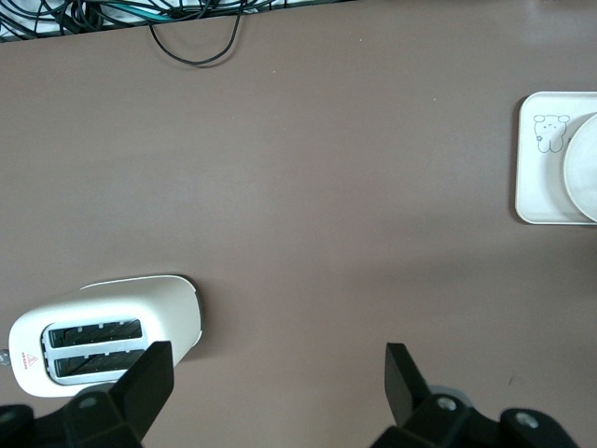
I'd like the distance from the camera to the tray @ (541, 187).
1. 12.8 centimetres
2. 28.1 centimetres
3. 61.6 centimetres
3. 61.6 centimetres
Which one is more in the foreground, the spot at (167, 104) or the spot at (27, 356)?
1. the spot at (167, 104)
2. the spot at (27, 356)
2. the spot at (27, 356)
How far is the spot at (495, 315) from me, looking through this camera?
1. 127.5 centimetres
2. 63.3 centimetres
2. 63.3 centimetres
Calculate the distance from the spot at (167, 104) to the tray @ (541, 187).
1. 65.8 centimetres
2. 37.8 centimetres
1. 65.8 centimetres
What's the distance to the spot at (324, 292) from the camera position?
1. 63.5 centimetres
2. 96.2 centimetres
1. 63.5 centimetres
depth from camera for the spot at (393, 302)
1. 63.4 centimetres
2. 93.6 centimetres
1. 63.4 centimetres
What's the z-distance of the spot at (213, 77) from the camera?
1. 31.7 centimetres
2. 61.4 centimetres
2. 61.4 centimetres
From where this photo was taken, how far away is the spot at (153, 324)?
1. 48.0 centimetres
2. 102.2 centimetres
1. 48.0 centimetres
